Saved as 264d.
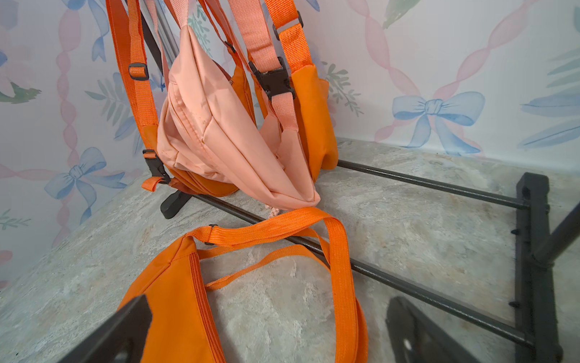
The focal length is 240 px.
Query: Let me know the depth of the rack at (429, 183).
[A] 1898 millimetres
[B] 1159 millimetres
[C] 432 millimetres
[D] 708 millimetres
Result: C
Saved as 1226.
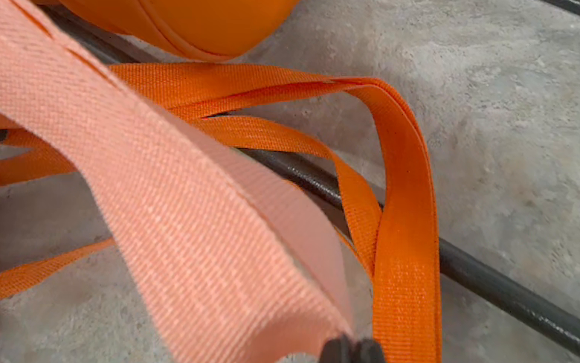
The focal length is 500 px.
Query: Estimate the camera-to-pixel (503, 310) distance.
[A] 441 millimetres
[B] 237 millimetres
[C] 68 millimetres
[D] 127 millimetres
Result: B
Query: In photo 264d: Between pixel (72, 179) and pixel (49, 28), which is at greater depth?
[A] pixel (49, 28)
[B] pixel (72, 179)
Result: B
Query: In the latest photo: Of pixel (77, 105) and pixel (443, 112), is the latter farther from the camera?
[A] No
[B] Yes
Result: B
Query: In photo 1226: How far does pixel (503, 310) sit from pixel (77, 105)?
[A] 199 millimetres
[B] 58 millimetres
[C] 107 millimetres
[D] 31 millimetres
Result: A
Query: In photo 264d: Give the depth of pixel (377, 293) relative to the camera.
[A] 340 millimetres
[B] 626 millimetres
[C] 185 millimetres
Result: A
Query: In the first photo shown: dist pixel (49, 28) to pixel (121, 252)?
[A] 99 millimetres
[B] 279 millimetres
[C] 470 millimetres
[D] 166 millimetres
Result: C
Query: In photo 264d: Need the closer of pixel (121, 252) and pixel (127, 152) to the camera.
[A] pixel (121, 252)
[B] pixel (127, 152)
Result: A
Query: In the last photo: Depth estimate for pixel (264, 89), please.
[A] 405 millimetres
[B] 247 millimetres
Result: B
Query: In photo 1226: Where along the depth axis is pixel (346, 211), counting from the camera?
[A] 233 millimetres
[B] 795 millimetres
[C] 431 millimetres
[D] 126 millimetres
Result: A
